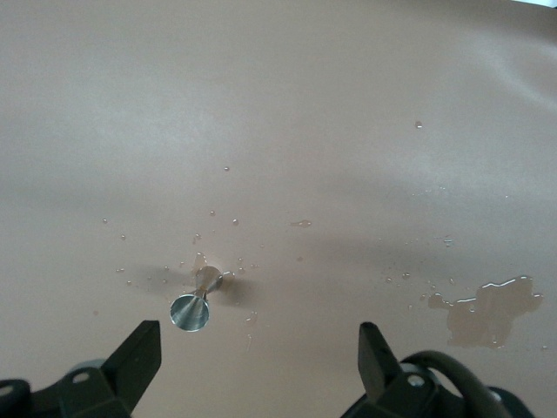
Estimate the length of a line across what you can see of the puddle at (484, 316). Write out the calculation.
Physical size ≈ 14.8 cm
Opposite edges: (448, 324), (540, 305)
Apparent size = sqrt((540 - 448)^2 + (324 - 305)^2) = 94 px
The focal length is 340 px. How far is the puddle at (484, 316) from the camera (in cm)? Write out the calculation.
Distance from the camera = focal length * physical size / apparent size = 340 * 14.8 / 94 = 53.5 cm
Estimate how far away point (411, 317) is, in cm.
53.1
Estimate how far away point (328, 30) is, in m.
0.46
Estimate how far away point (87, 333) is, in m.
0.53
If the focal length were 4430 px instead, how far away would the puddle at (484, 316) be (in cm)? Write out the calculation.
Distance from the camera = focal length * physical size / apparent size = 4430 * 14.8 / 94 = 697.5 cm
